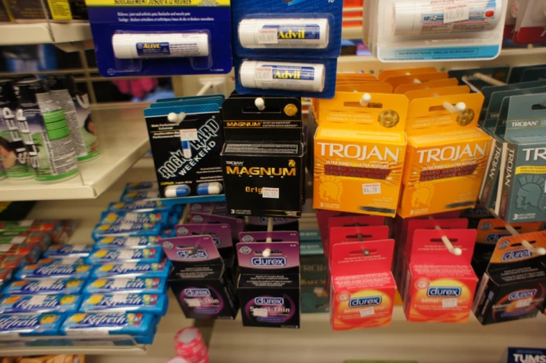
Prompt: Depth reading at the yellow package seen at x=443, y=155 (centimeters)?
Response: 36.4 centimeters.

Prompt: What would a ruler say the yellow package seen at x=443, y=155 is, lengthwise (centimeters)?
Response: 10.3 centimeters.

Prompt: How broad is the yellow package seen at x=443, y=155 (centimeters)?
Response: 6.7 centimeters.

